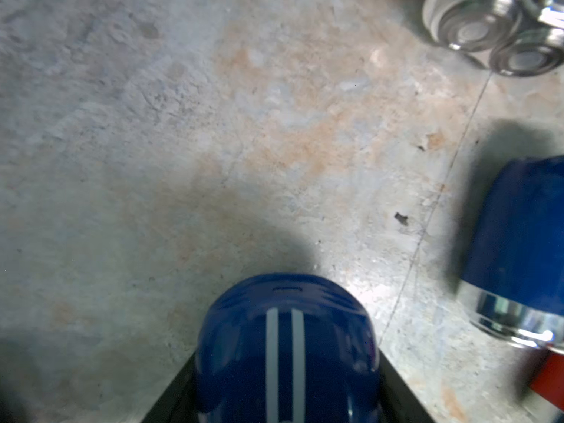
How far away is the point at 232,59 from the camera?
8.6 cm

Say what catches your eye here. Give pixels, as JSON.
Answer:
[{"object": "blue shaver", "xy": [283, 335]}]

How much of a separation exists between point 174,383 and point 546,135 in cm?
17.6

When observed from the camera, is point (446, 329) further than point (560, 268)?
Yes

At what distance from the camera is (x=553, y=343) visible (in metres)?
0.08

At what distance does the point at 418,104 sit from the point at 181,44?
0.09 meters

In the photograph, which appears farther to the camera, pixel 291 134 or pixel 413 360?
pixel 413 360

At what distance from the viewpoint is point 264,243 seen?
0.315 feet

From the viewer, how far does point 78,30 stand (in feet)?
0.26

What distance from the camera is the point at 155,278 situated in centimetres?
9.2

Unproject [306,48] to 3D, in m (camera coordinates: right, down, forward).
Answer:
(0.009, -0.054, 0.089)

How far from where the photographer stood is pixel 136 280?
0.09 metres

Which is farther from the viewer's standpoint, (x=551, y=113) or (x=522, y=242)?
(x=551, y=113)

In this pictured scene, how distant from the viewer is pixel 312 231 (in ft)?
0.32

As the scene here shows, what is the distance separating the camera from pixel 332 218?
0.10m

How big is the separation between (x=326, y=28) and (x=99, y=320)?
127 millimetres

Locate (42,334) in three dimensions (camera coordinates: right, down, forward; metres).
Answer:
(-0.084, 0.040, 0.088)

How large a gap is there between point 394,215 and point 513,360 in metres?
0.10
